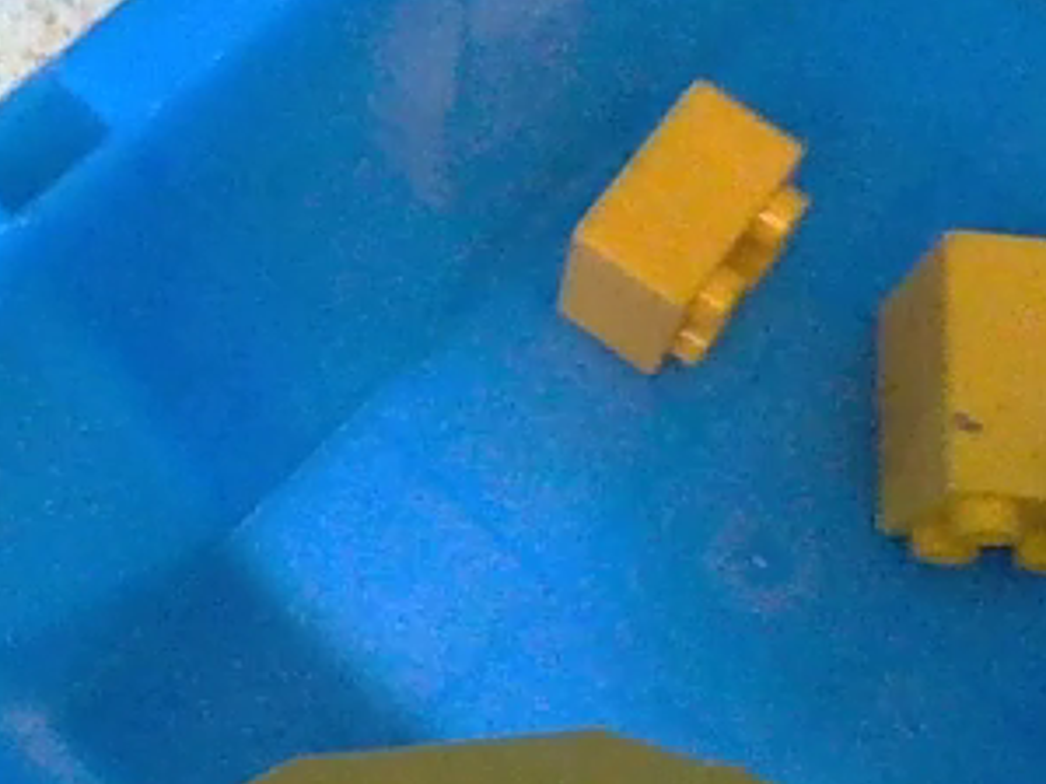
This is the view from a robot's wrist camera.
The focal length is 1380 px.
Q1. Estimate the distance between the camera and the yellow brick at pixel (701,208).
(A) 42 cm (B) 20 cm
A1. B

Q2. How big is the yellow brick at pixel (701,208) along its longest side?
(A) 2 cm (B) 4 cm
A2. B

